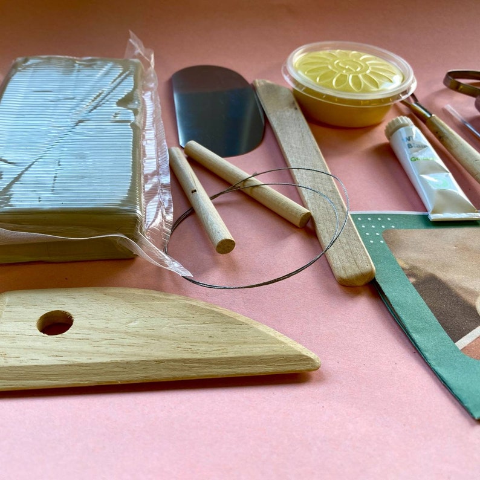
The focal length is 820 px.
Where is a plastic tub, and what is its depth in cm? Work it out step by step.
Position in the image: (347, 81)
Opposite edges: (283, 75), (415, 86)
Span in pixels = sqrt((415 - 283)^2 + (86 - 75)^2) = 132 px
True span ≈ 7.6 cm
Distance = focal length * true span / span in pixels = 820 * 7.6 / 132 = 47.2 cm
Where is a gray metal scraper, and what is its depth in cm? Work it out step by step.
Position in the image: (217, 110)
Opposite edges: (178, 71), (255, 146)
Span in pixels = sqrt((255 - 178)^2 + (146 - 71)^2) = 107 px
True span ≈ 6.3 cm
Distance = focal length * true span / span in pixels = 820 * 6.3 / 107 = 48.3 cm
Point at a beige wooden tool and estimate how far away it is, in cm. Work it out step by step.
Position in the image: (322, 212)
Opposite edges: (264, 80), (360, 285)
Span in pixels = sqrt((360 - 264)^2 + (285 - 80)^2) = 226 px
True span ≈ 11.7 cm
Distance = focal length * true span / span in pixels = 820 * 11.7 / 226 = 42.5 cm
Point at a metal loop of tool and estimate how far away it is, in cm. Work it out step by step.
Position in the image: (303, 266)
Opposite edges: (167, 254), (347, 197)
Span in pixels = sqrt((347 - 167)^2 + (254 - 197)^2) = 189 px
True span ≈ 9.2 cm
Distance = focal length * true span / span in pixels = 820 * 9.2 / 189 = 39.9 cm
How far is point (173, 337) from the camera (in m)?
0.35
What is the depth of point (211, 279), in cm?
38.1
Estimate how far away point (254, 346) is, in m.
0.34
